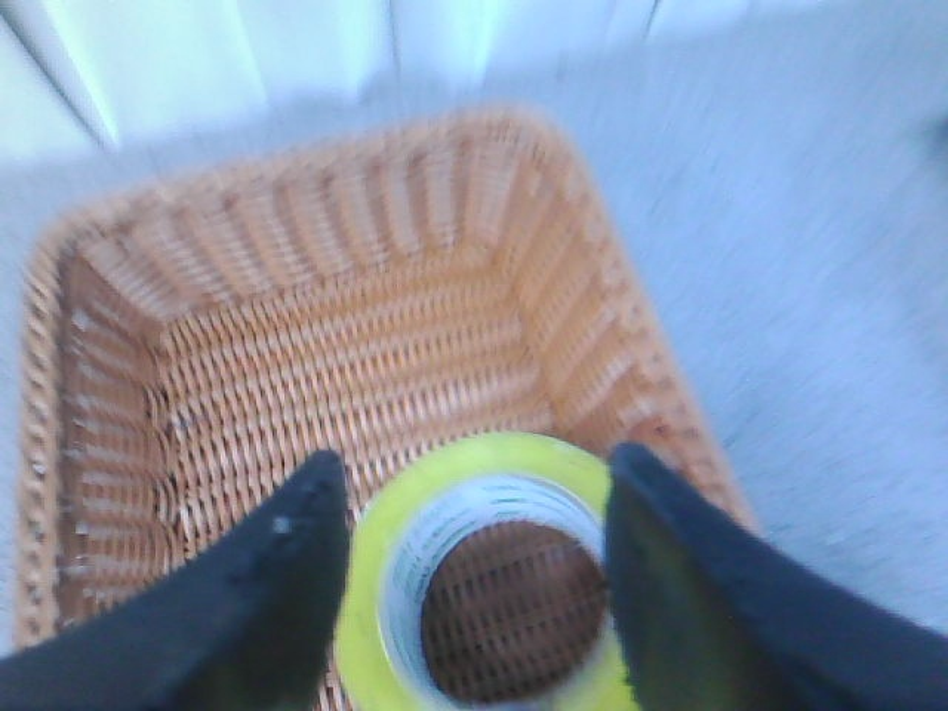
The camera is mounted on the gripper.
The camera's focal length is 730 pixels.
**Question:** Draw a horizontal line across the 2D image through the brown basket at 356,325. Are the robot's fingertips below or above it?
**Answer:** below

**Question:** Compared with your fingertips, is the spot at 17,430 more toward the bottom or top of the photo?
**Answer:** top

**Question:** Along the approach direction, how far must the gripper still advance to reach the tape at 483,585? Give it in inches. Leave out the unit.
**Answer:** 5.3

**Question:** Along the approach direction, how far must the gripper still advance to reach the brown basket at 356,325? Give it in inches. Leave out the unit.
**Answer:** 9.0

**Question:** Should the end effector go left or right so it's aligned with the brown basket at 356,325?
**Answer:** left

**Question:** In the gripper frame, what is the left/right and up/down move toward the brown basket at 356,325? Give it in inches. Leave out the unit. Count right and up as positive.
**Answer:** -2.1, -2.0

